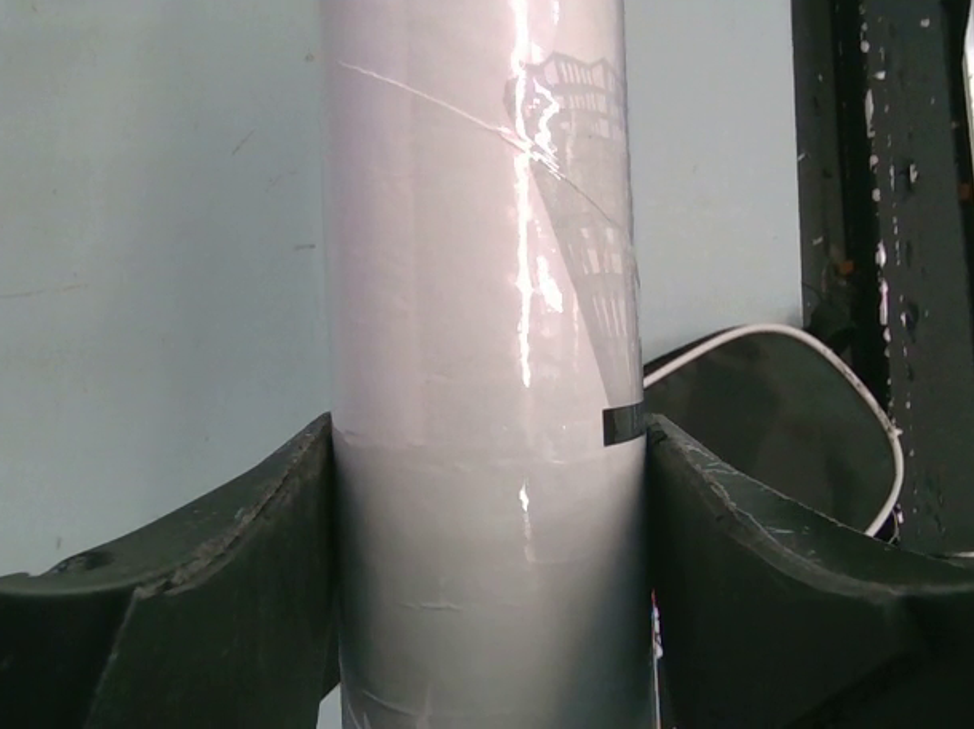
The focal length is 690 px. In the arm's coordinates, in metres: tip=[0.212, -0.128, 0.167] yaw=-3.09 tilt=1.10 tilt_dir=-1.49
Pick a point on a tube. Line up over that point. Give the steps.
Tube: at (489, 437)
Spot straight below the gripper: (497, 430)
Offset right in the image ≈ 0.002 m
Offset up in the image ≈ -0.006 m
Image right, in the arm's axes = (cos(yaw), sin(yaw)) = (cos(-3.09), sin(-3.09)) = (-0.999, -0.052)
Image up, in the arm's axes = (-sin(yaw), cos(yaw)) = (0.052, -0.999)
Move = offset right * image right + offset up * image up = 0.002 * (-0.999, -0.052) + (-0.006) * (0.052, -0.999) = (-0.002, 0.006) m
New position = tip + move = (0.212, -0.128) + (-0.002, 0.006) = (0.210, -0.122) m
Length of the move = sqrt((-0.002)^2 + 0.006^2) = 0.006 m
Lined up before the move (within 0.02 m)? 0.006 < 0.02, so yes
